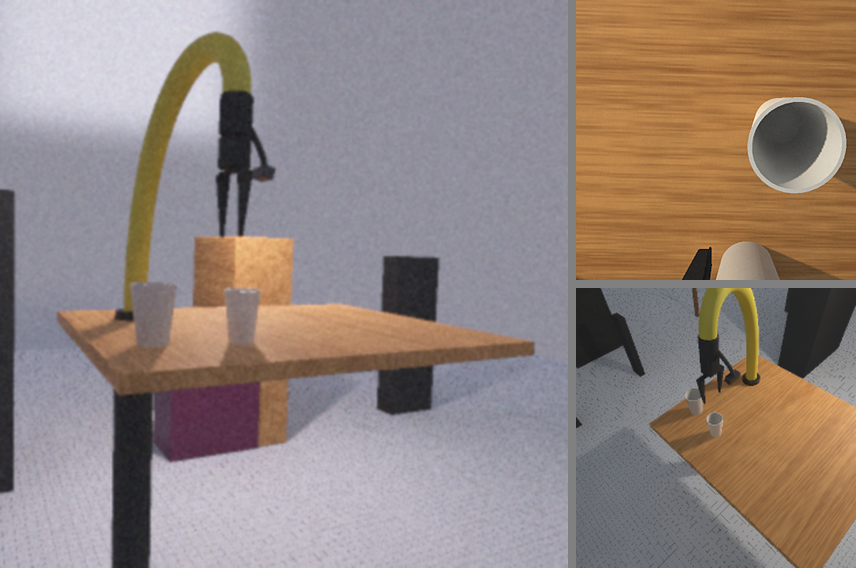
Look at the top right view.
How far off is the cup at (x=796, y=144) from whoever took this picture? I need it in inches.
11.3 in
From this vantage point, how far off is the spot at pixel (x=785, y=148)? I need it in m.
0.289 m
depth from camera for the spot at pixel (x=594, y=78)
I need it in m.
0.306 m
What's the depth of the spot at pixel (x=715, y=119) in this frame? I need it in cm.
30.7 cm
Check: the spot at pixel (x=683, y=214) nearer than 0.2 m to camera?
no
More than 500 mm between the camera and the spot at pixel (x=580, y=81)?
no
